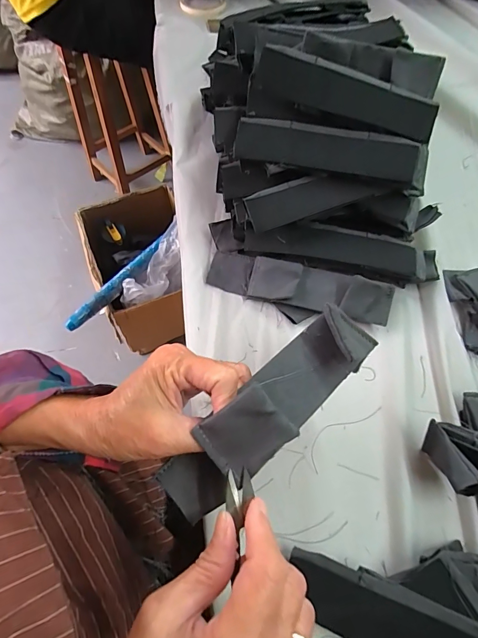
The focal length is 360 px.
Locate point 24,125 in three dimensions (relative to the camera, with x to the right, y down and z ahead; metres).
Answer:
(-0.982, -0.888, 1.666)

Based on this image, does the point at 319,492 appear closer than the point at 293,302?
Yes

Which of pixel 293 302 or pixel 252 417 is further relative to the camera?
pixel 293 302

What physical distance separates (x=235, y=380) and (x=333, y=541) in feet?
0.607

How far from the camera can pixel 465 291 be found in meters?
0.395

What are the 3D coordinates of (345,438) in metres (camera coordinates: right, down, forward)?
(0.101, 0.113, 0.342)

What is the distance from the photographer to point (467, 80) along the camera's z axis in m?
0.610

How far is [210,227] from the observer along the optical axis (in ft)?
1.422

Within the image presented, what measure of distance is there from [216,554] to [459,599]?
0.197 meters

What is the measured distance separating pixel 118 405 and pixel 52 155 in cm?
175.2

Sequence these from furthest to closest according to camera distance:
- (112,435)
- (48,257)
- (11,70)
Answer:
(11,70)
(48,257)
(112,435)

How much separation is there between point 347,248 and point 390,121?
5.14 inches

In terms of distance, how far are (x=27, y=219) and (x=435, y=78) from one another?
1.479 metres

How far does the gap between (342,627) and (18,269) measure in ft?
4.938

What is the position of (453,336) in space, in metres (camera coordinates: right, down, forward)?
(0.224, 0.018, 0.380)

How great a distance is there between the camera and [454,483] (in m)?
0.286

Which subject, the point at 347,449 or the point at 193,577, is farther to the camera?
the point at 347,449

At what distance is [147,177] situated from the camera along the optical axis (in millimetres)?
1461

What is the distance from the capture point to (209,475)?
239mm

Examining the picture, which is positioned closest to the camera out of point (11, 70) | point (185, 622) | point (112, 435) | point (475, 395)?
point (185, 622)

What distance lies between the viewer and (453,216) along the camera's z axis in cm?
47.7

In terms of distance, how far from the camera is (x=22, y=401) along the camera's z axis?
250 millimetres

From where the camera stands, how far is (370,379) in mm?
369
